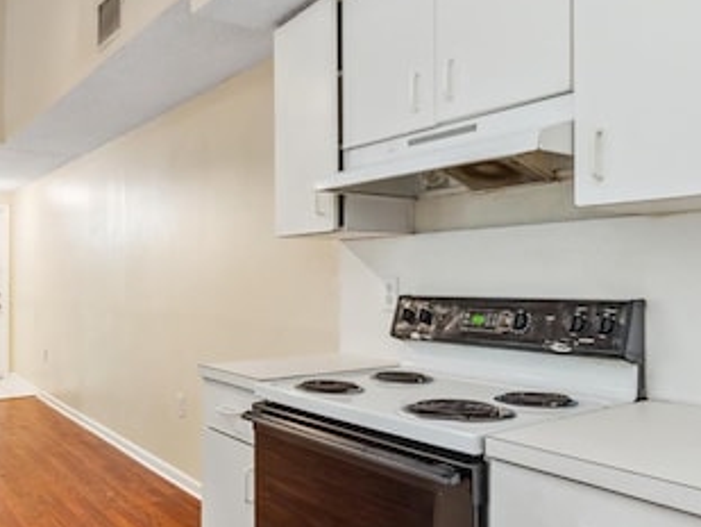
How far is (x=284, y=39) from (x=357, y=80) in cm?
45

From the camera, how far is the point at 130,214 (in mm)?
4276

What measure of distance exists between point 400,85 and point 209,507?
5.13 ft

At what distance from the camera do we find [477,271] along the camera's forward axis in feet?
6.88

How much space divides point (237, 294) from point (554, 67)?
80.3 inches

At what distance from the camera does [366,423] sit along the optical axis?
154 cm

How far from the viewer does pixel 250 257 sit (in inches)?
122

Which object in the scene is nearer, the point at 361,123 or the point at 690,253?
the point at 690,253

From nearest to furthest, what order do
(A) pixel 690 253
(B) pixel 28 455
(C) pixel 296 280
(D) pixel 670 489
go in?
(D) pixel 670 489
(A) pixel 690 253
(C) pixel 296 280
(B) pixel 28 455

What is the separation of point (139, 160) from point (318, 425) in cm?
301

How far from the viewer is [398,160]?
1.86 metres

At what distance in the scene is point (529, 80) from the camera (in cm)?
161

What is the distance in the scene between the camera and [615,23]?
1441 mm

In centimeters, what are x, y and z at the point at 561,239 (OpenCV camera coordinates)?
(58, -7, 189)

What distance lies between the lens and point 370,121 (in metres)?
2.03

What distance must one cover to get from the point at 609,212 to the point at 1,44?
4722mm

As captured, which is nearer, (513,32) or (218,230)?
(513,32)

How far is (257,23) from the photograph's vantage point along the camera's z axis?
2429 mm

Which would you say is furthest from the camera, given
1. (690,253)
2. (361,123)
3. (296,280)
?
(296,280)

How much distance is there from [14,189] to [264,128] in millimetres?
5214

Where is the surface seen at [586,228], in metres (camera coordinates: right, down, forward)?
(0.63, -0.10, 1.83)

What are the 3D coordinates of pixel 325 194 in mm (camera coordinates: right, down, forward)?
(-91, -228, 2137)

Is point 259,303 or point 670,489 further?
point 259,303
